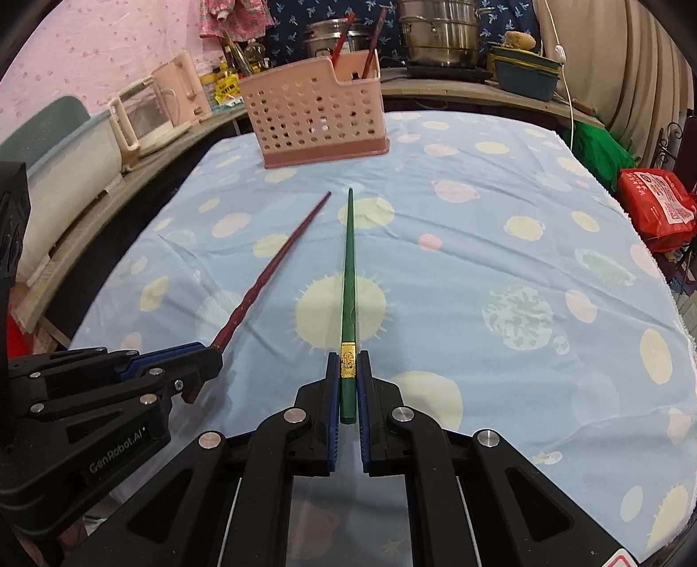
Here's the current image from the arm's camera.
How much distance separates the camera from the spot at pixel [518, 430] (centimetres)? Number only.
10.9
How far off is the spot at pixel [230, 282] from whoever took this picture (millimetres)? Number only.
221
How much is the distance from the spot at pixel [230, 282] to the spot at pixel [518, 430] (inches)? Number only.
9.2
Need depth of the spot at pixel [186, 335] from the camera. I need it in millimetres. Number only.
190
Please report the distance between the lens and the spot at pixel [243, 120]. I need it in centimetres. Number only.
74.4
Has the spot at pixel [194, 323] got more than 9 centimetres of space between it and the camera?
Yes.
